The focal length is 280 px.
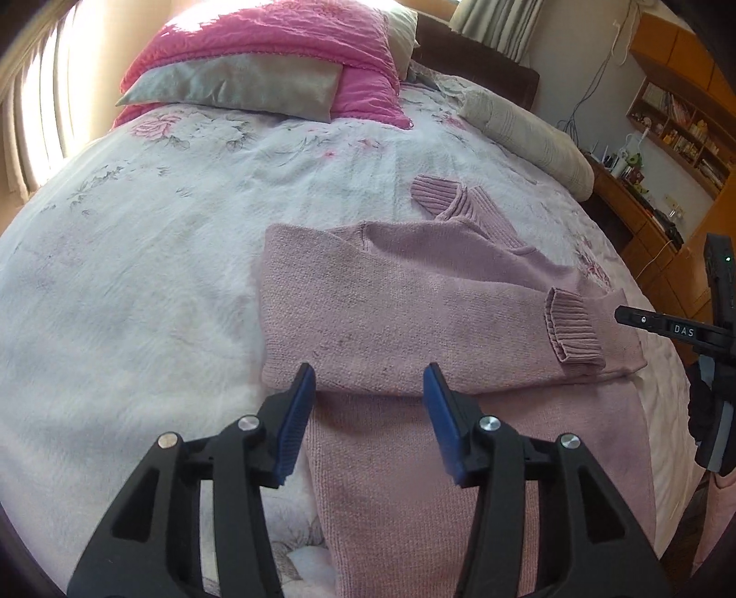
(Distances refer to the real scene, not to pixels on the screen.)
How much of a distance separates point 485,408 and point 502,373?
0.033 metres

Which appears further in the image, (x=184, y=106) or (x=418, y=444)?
(x=184, y=106)

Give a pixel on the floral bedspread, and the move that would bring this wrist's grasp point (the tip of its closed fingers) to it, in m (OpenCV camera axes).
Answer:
[137, 285], offset (-0.186, -0.048, 0.040)

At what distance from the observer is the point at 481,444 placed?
2.84 inches

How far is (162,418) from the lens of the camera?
0.416 feet

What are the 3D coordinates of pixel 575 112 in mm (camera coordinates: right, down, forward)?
(1578, -1457, 1345)

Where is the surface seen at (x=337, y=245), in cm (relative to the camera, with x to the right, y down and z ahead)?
(-2.9, -5.1, 24.8)

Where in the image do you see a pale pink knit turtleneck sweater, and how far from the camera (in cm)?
(414, 294), 24.5 cm

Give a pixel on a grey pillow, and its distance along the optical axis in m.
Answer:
(229, 87), 0.379 m

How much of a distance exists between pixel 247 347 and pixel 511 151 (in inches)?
41.13

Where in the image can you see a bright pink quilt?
(285, 50)

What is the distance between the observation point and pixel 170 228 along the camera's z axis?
223 millimetres

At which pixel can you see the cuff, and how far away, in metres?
[573, 326], 0.274 metres

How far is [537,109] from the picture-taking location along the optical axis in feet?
4.564

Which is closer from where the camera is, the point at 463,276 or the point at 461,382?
the point at 461,382

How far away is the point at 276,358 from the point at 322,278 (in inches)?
3.04

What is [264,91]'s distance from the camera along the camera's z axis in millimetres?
406

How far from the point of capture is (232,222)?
26.7 centimetres

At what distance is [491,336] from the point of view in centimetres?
23.7

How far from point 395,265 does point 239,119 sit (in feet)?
1.345

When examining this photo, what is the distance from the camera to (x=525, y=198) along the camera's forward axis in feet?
1.573

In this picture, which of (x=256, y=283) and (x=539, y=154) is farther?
(x=539, y=154)
